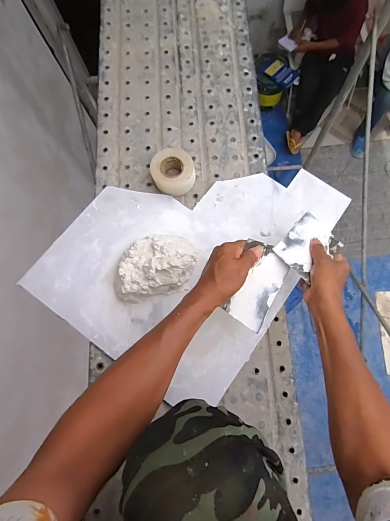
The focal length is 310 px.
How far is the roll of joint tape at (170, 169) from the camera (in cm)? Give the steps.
Endpoints: (172, 147), (173, 196)
Physical size ≈ 11.7 cm
Size in pixels = √((173 − 172)² + (196 − 147)²) = 49 px
Distance = focal length × physical size ÷ size in pixels = 310 × 11.7 ÷ 49 = 74.0 cm
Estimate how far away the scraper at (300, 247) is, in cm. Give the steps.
Endpoints: (325, 225), (286, 265)
Physical size ≈ 10.3 cm
Size in pixels = √((325 − 286)² + (265 − 225)²) = 56 px
Distance = focal length × physical size ÷ size in pixels = 310 × 10.3 ÷ 56 = 57.0 cm
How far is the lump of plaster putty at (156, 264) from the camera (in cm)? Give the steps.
Endpoints: (117, 267), (195, 267)
Physical size ≈ 16.7 cm
Size in pixels = 195 − 117 = 78 px
Distance = focal length × physical size ÷ size in pixels = 310 × 16.7 ÷ 78 = 66.4 cm
